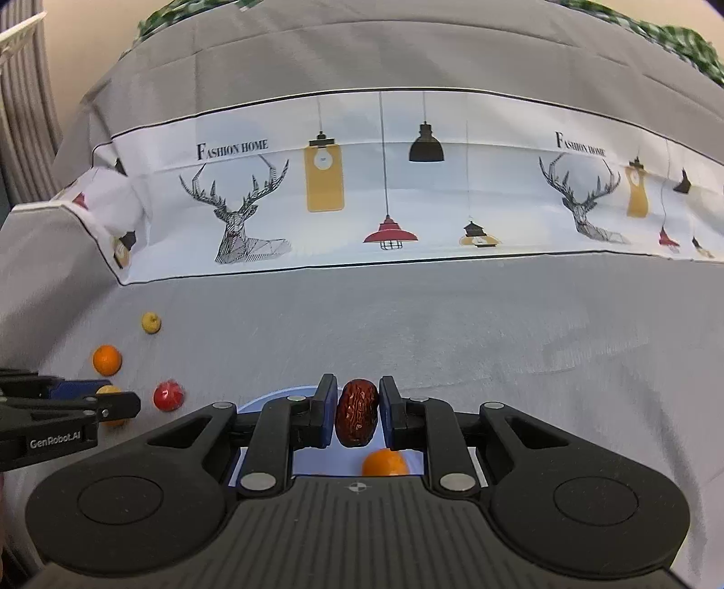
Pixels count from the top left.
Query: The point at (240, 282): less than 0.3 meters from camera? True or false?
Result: False
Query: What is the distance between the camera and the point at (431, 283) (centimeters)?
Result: 43.5
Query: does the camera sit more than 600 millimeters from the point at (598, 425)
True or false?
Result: False
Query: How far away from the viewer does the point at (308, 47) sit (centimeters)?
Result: 42.9
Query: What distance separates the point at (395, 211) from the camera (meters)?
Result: 0.536
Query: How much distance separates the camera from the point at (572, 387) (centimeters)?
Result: 29.5
